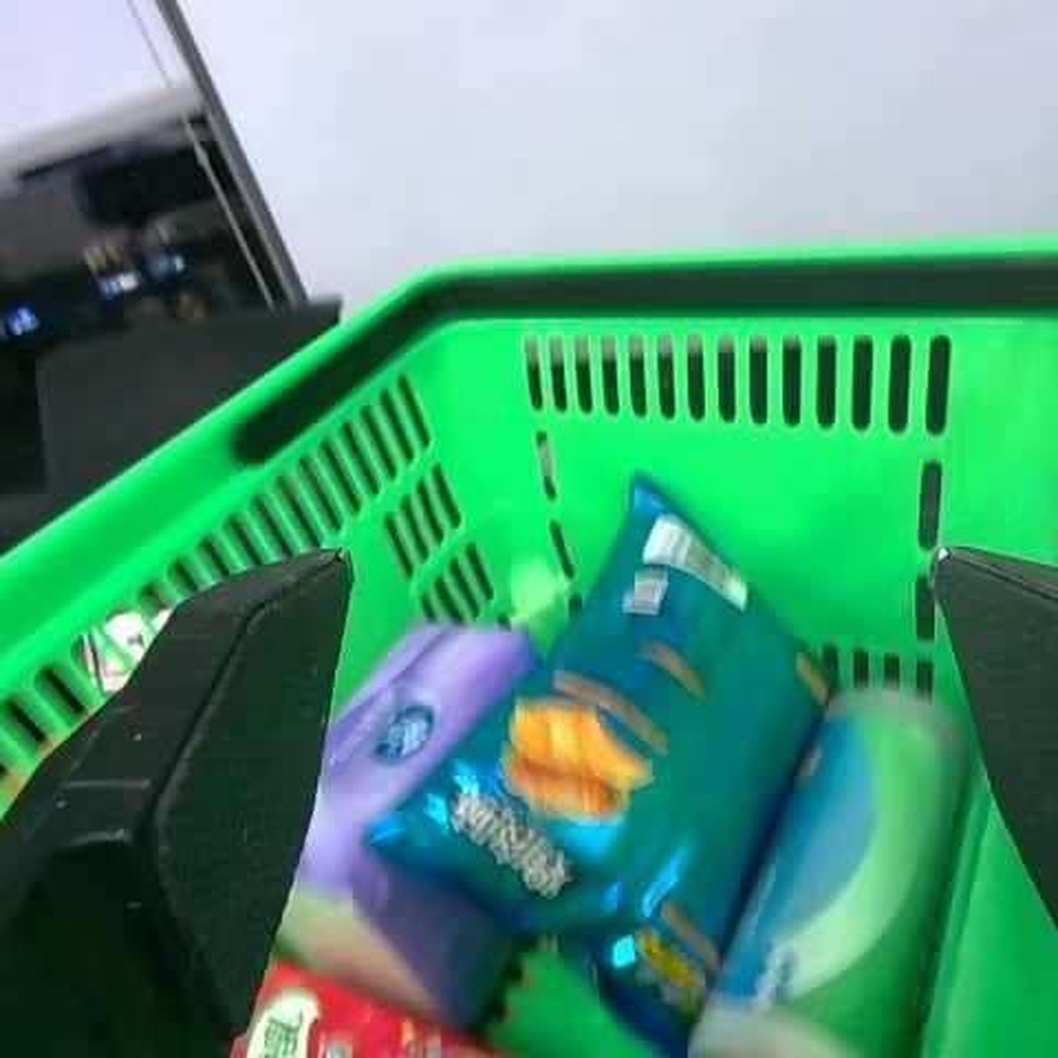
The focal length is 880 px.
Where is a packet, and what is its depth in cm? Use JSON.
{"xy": [605, 805], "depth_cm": 22.3}
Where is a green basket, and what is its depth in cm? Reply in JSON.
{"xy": [851, 408], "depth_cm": 25.9}
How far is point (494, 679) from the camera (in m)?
0.283
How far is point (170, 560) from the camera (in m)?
0.256
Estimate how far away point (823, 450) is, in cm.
27.0
